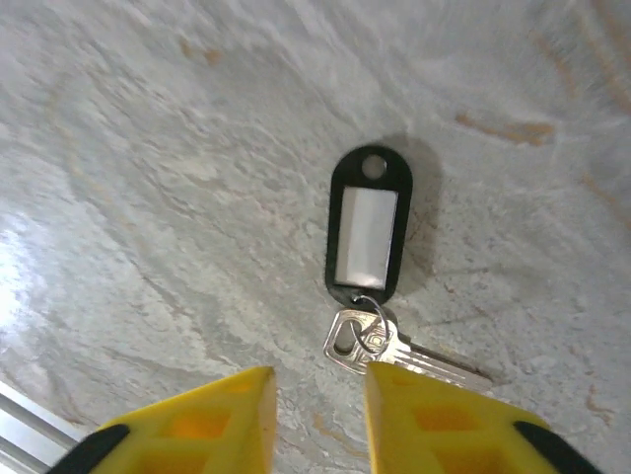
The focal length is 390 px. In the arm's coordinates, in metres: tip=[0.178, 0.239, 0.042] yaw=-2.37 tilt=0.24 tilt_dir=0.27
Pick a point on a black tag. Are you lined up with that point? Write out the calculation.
Black tag: pixel (366, 221)
Going straight down, the gripper lands at: (340, 318)
Offset right in the picture ~ 0.007 m
Offset up in the picture ~ 0.032 m
Picture right, in the arm's axes = (cos(yaw), sin(yaw)) = (cos(-2.37), sin(-2.37)) = (-0.717, -0.697)
Picture up, in the arm's axes = (-sin(yaw), cos(yaw)) = (0.697, -0.717)
Move = offset right * picture right + offset up * picture up = 0.007 * (-0.717, -0.697) + 0.032 * (0.697, -0.717) = (0.017, -0.028) m
New position = tip + move = (0.178, 0.239) + (0.017, -0.028) = (0.195, 0.211) m
Length of the move = sqrt(0.017**2 + (-0.028)**2) = 0.033 m
Lined up (within 0.02 m)? 0.033 >= 0.02, so no
